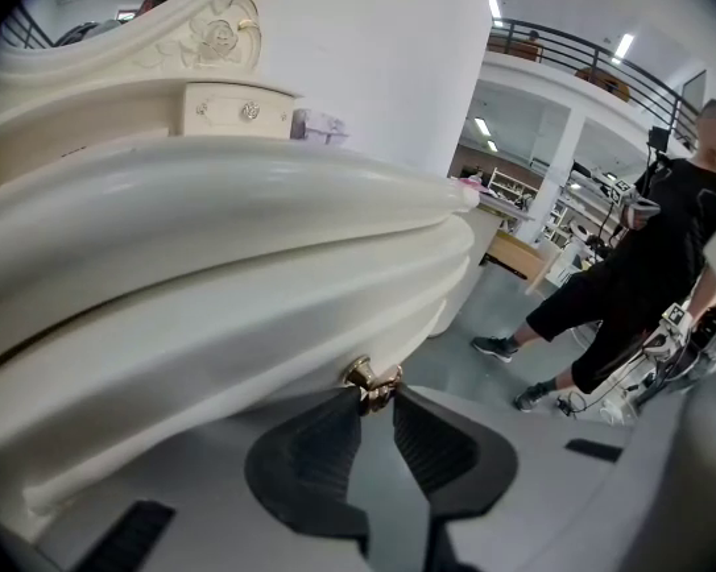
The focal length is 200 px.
From where the camera sits, does the small round brass knob near column 369, row 378 lie nearer than the point at column 485, row 336? Return a boolean.

True

Does the gap between the lens and the point at column 500, row 207 exceed 25cm? Return a boolean.

True

Based on this photo, what's the distance between the point at column 425, row 369 and the small round brass knob near column 369, row 378?

91.3cm.

please estimate depth for the point at column 430, row 110

72.0cm.

If I drew a straight line from the point at column 492, row 377 to the point at column 510, row 385, how long would it be?

13.7cm.

How far would I have to move to get from the point at column 430, row 110 to the point at column 493, row 368 in a straight line?

141.5cm.

How far is the point at column 510, row 385 from where the picture was taken?

86.9cm.

